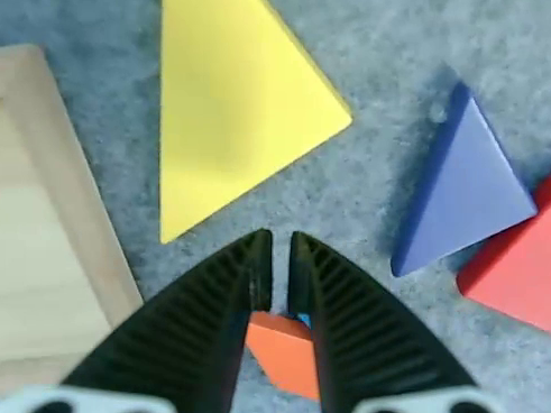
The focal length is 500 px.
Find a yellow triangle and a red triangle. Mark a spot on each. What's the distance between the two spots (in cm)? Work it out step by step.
Yellow triangle: at (249, 102), depth ~ 12.7 cm
Red triangle: at (545, 273), depth ~ 15.8 cm
Gap across the image ~ 10.2 cm
Depth gap = 15.8 - 12.7 = 3.1 cm
Distance = sqrt(gap across the image**2 + depth gap**2) = sqrt(10.2**2 + 3.1**2) = 10.7 cm
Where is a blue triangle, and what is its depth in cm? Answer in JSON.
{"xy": [470, 195], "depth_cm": 14.3}
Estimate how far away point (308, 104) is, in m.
0.128
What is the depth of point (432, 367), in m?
0.083
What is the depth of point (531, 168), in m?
0.149
